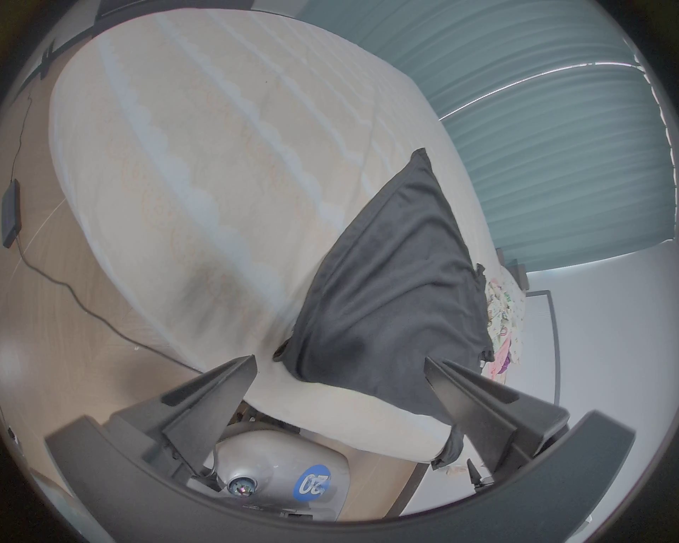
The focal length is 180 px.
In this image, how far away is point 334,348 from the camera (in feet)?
0.414

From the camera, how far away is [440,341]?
233mm

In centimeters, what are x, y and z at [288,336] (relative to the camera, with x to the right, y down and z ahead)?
(-3.2, 4.1, 11.3)

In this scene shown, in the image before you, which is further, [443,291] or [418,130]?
[418,130]

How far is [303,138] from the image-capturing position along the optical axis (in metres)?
0.139

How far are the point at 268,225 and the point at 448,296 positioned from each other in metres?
0.290

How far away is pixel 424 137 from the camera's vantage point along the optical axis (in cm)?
40.2

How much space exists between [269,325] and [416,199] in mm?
256

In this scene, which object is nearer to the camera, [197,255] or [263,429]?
[197,255]

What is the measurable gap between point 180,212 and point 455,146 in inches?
70.41

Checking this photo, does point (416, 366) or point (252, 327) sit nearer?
point (252, 327)

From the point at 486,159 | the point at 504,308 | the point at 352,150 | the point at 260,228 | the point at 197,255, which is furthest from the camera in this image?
the point at 486,159

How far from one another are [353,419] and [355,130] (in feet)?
1.018

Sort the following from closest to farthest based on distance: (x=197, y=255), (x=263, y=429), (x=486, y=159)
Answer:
1. (x=197, y=255)
2. (x=263, y=429)
3. (x=486, y=159)

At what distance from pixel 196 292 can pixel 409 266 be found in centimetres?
19.8

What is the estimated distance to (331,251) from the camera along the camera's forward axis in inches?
5.49

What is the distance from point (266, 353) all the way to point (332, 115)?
0.794 ft

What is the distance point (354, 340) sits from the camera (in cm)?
13.7

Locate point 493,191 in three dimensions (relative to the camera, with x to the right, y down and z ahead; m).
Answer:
(1.325, -0.691, 1.207)

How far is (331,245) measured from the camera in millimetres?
141

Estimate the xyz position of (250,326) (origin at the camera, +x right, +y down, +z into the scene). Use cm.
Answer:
(-5.2, 3.2, 10.0)

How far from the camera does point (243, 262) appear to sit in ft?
0.326

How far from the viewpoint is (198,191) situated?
84 mm
